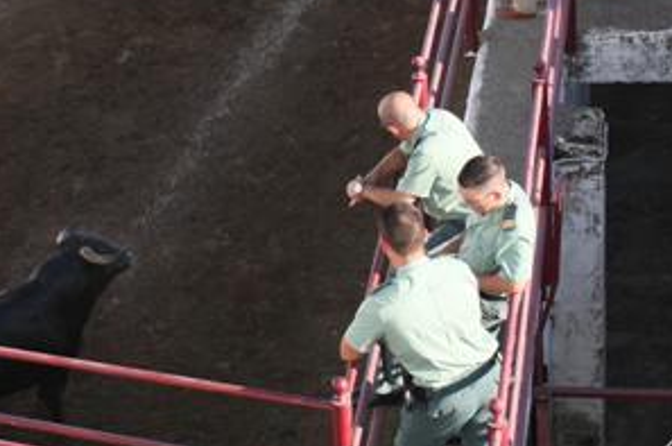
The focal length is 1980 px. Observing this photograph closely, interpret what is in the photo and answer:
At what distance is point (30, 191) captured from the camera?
1496 cm

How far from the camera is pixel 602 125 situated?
1267 centimetres

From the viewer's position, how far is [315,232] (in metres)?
14.3

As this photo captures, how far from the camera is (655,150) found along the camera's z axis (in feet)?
57.9

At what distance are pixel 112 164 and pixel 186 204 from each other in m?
0.90

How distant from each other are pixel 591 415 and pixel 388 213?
5957mm

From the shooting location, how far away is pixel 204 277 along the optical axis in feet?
45.5

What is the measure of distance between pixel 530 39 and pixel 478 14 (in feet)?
1.40

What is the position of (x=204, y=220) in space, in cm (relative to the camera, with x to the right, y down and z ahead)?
(-96, -2, 1451)

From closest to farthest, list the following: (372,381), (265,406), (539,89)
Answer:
(372,381) → (539,89) → (265,406)

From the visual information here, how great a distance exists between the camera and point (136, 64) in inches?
658

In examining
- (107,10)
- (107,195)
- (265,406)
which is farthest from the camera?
(107,10)

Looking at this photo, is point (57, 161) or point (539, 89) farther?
point (57, 161)

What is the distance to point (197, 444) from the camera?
39.9ft

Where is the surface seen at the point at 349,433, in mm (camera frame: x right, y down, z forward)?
(51, 809, 7663)

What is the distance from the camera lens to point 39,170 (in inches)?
600

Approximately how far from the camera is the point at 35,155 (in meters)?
15.5

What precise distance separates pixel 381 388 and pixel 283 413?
12.3 ft

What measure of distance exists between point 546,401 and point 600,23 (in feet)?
10.6

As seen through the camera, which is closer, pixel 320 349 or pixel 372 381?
pixel 372 381

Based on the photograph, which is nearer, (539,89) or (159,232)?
(539,89)

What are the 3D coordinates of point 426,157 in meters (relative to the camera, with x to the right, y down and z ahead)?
(0.42, -0.31, 9.32)

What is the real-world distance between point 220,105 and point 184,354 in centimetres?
353
